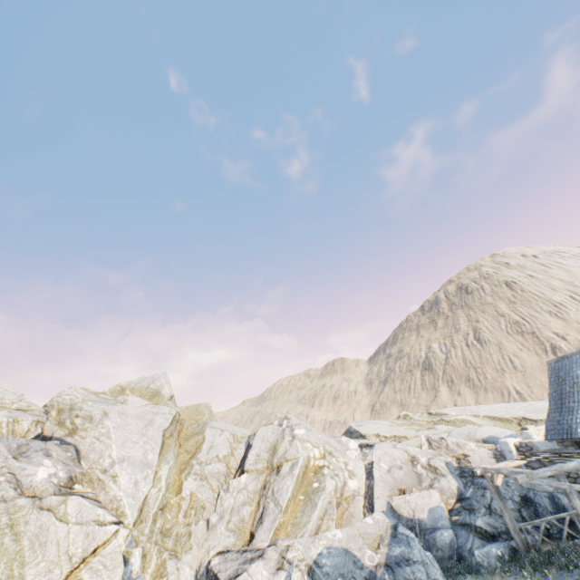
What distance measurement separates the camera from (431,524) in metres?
13.5

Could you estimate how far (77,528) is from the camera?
37.5ft

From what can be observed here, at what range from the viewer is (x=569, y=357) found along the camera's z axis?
13344mm

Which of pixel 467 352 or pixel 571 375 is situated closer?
pixel 571 375

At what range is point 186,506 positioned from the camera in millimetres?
14250

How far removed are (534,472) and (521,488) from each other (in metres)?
6.28

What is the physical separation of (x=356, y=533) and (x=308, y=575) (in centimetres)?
246

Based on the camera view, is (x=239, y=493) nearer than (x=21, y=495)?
No

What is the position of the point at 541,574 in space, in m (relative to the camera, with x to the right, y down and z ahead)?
(8.51, 9.61, 9.81)

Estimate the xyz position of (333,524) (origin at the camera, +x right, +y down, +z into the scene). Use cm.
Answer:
(193, 1052, 1302)

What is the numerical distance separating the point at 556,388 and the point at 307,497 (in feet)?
41.4

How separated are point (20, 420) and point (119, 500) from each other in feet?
25.0

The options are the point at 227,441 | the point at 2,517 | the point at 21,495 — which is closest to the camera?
the point at 2,517

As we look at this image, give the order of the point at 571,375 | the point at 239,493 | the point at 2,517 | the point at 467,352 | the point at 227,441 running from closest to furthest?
the point at 2,517 < the point at 571,375 < the point at 239,493 < the point at 227,441 < the point at 467,352

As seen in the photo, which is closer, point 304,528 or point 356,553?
point 356,553

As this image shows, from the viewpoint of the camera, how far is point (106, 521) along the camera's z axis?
12.0 metres

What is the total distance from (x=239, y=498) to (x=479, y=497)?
467 inches

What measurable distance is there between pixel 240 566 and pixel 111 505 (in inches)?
241

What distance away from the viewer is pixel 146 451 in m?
15.4

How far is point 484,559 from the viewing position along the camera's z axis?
11.1 meters

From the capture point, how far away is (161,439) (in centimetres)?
1672

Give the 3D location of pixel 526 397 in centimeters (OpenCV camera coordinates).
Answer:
(4022, 1830, 4941)

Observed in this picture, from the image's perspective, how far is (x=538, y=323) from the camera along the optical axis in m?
62.1
